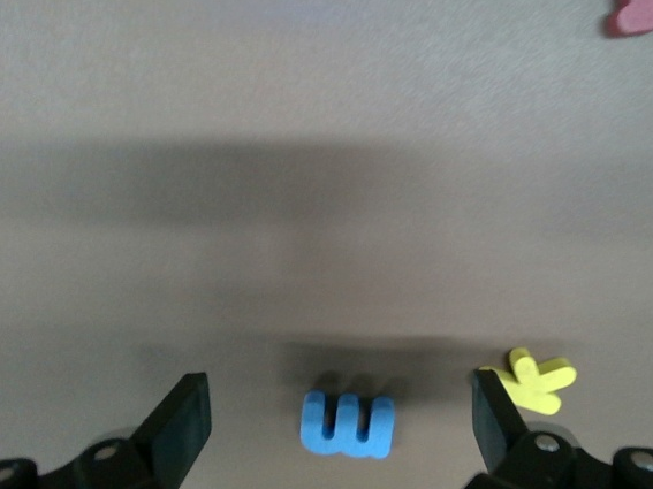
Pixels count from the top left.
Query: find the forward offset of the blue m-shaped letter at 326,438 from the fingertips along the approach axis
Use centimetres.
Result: 0.9 centimeters
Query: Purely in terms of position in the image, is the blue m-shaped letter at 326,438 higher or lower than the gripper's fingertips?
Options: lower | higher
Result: lower
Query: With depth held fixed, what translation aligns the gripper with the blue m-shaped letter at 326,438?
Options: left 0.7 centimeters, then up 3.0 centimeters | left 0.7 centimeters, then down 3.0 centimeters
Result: left 0.7 centimeters, then down 3.0 centimeters
